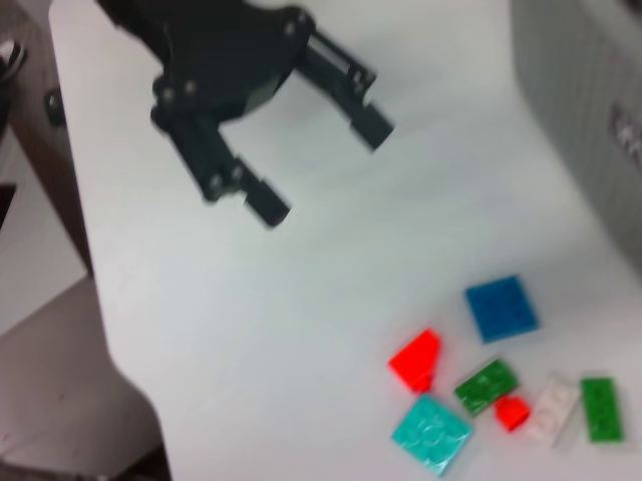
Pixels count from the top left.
further back: pixel <37, 455> or pixel <506, 19>: pixel <37, 455>
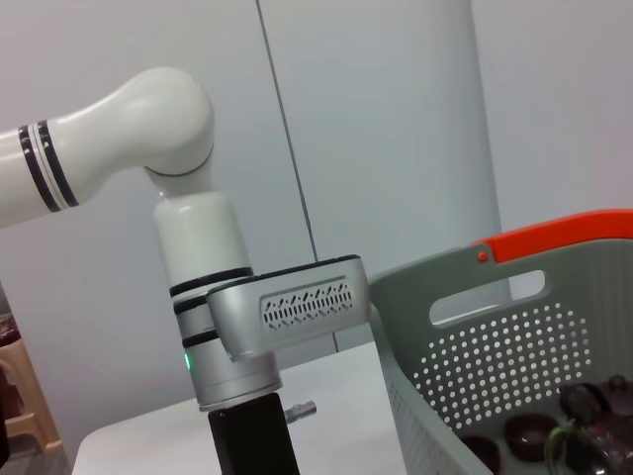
further back: pixel <137, 437> or pixel <543, 388>: pixel <137, 437>
